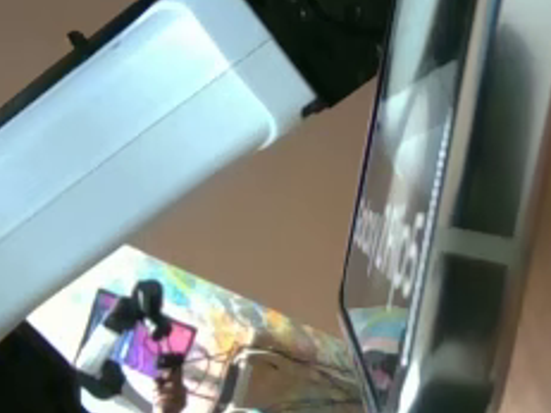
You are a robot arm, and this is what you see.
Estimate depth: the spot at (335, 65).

9.5 inches

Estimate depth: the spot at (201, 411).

78.8 inches

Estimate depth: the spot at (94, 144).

10.4 inches

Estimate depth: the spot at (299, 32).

9.4 inches

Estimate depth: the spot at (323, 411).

77.7 inches

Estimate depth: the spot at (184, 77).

9.9 inches

